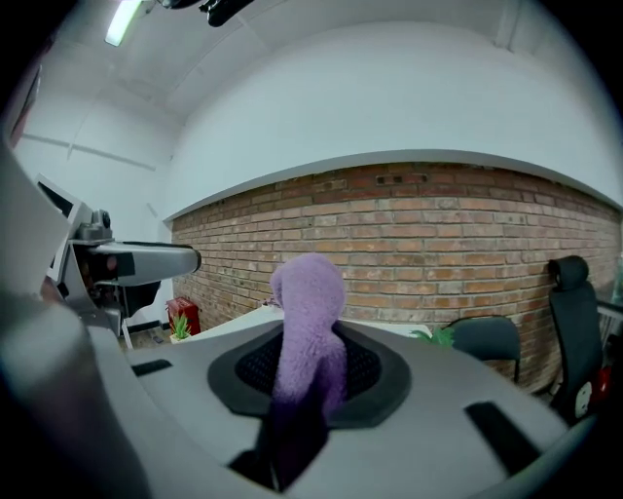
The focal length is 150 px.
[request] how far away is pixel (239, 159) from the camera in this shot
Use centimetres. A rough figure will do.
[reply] 73 centimetres
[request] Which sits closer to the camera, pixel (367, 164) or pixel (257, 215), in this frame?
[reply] Pixel (367, 164)
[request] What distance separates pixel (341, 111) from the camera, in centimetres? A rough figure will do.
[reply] 50 centimetres
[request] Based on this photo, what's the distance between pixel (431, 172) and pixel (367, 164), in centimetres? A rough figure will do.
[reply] 29 centimetres
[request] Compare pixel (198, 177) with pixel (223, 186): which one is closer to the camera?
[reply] Pixel (223, 186)
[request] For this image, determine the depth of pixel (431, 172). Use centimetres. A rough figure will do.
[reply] 49 centimetres
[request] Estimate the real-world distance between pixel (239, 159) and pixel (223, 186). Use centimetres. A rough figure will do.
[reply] 19 centimetres
